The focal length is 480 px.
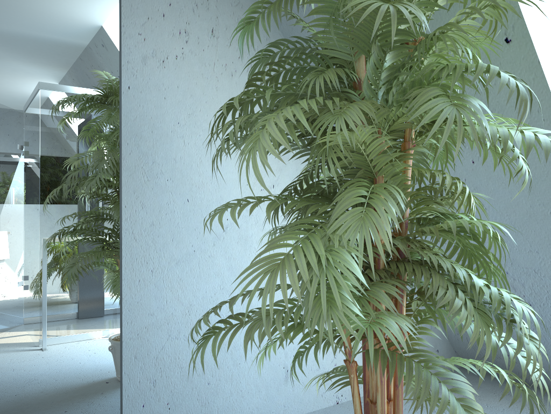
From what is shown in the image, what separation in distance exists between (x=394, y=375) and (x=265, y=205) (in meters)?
1.23

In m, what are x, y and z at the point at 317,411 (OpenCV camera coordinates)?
(0.22, 1.05, 2.46)

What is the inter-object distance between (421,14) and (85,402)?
180cm

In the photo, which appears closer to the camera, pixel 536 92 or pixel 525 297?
pixel 536 92

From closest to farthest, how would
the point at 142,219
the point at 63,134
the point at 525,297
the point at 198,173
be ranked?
1. the point at 63,134
2. the point at 142,219
3. the point at 198,173
4. the point at 525,297

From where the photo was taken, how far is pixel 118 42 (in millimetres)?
1968

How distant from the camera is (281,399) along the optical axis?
235cm

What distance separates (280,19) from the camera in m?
1.45

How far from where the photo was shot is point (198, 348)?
1193 mm

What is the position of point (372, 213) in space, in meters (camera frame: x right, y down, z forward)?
(0.20, 0.01, 0.98)

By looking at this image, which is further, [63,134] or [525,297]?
[525,297]

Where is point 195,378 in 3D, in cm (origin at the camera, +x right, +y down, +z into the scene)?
(-35, 75, 210)

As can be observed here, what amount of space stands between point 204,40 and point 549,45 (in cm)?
139

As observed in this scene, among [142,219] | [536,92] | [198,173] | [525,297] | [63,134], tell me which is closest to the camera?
[536,92]

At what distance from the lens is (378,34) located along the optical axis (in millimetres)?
1150

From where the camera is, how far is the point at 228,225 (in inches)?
87.2

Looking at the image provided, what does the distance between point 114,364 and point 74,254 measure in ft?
1.56

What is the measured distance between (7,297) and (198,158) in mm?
924

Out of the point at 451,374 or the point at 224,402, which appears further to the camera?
the point at 224,402

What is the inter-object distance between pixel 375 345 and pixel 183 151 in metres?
1.26

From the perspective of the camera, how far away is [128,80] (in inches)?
77.6

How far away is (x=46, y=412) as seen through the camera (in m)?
1.78

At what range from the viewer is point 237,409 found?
221cm
